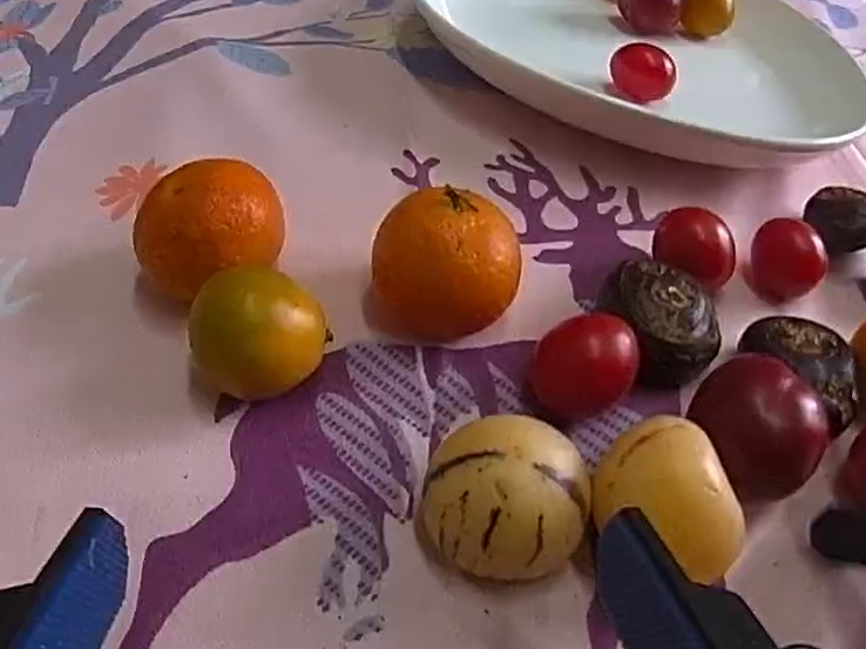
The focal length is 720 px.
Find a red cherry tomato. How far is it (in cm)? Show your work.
Position in the image: (582, 367)
Edge pixels: (563, 323), (605, 407)
Size in pixels = sqrt((605 - 563)^2 + (407 - 323)^2) = 94 px
Real size: about 2.6 cm
Depth = focal length * real size / size in pixels = 720 * 2.6 / 94 = 19.9 cm
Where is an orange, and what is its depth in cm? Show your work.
Position in the image: (210, 214)
Edge pixels: (134, 255), (277, 192)
Size in pixels = sqrt((277 - 134)^2 + (255 - 192)^2) = 156 px
Real size: about 4.7 cm
Depth = focal length * real size / size in pixels = 720 * 4.7 / 156 = 21.7 cm
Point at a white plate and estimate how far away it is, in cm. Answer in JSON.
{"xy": [518, 1], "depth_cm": 37.6}
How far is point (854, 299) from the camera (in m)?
0.24
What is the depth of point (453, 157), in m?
0.28
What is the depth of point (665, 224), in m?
0.23
